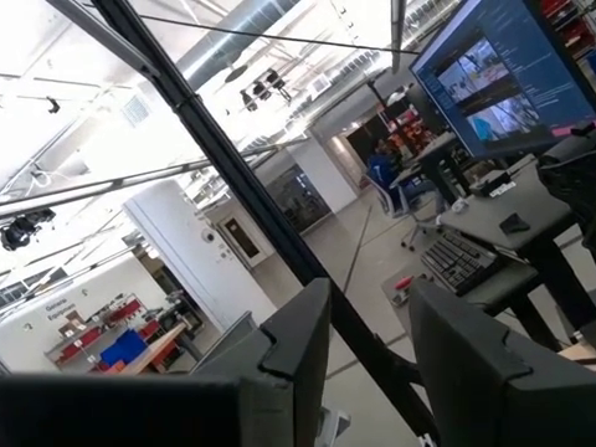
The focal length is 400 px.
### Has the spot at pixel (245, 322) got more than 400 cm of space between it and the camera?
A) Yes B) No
B) No

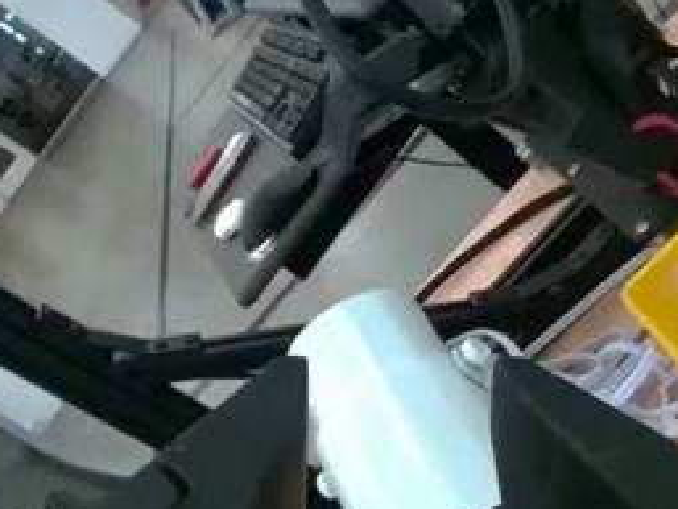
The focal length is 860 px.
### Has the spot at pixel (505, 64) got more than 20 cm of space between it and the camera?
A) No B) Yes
B) Yes

